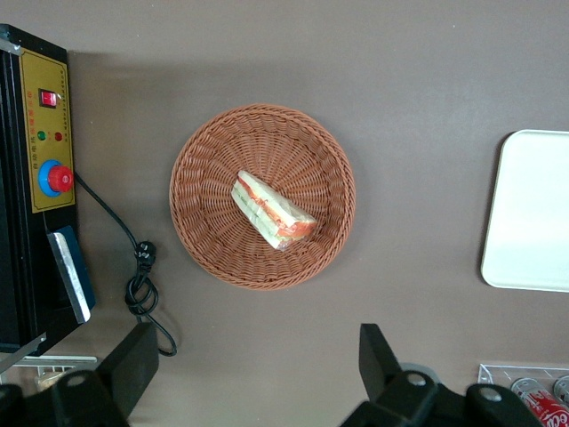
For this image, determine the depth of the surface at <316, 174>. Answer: 22.3 in.
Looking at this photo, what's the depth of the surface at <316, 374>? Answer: 25.7 in.
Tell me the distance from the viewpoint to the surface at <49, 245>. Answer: 21.2 in.
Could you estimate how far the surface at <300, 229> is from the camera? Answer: 19.2 in.
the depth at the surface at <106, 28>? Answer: 22.0 in.
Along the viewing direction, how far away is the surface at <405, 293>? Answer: 24.1 in.
